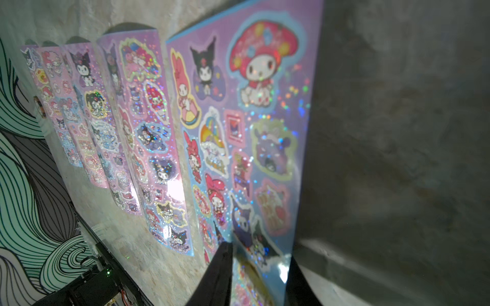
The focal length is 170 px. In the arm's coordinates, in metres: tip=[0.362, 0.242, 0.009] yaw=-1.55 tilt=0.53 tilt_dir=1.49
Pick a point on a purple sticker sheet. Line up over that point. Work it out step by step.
Purple sticker sheet: at (82, 67)
Spot straight below the gripper: (250, 249)
Offset right in the image ≈ -0.165 m
Offset up in the image ≈ 0.086 m
Image right, in the arm's axes = (cos(yaw), sin(yaw)) = (cos(-1.55), sin(-1.55)) = (0.021, -1.000)
Image up, in the arm's axes = (-sin(yaw), cos(yaw)) = (1.000, 0.021)
Move = offset right × image right + offset up × image up = -0.165 × (0.021, -1.000) + 0.086 × (1.000, 0.021) = (0.083, 0.167) m
New position = tip + move = (0.362, 0.242) + (0.083, 0.167) = (0.445, 0.409) m
Distance to move = √(0.083² + 0.167²) = 0.186 m
Lined up before moving (within 0.02 m)? 0.186 ≥ 0.02, so no
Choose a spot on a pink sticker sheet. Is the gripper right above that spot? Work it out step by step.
Pink sticker sheet: at (57, 68)
Spot straight below the gripper: (250, 249)
Offset right in the image ≈ -0.232 m
Offset up in the image ≈ 0.086 m
Image right, in the arm's axes = (cos(yaw), sin(yaw)) = (cos(-1.55), sin(-1.55)) = (0.021, -1.000)
Image up, in the arm's axes = (-sin(yaw), cos(yaw)) = (1.000, 0.021)
Move = offset right × image right + offset up × image up = -0.232 × (0.021, -1.000) + 0.086 × (1.000, 0.021) = (0.081, 0.234) m
New position = tip + move = (0.362, 0.242) + (0.081, 0.234) = (0.443, 0.476) m
Distance to move = √(0.081² + 0.234²) = 0.248 m
Lined up (within 0.02 m)? 0.248 ≥ 0.02, so no
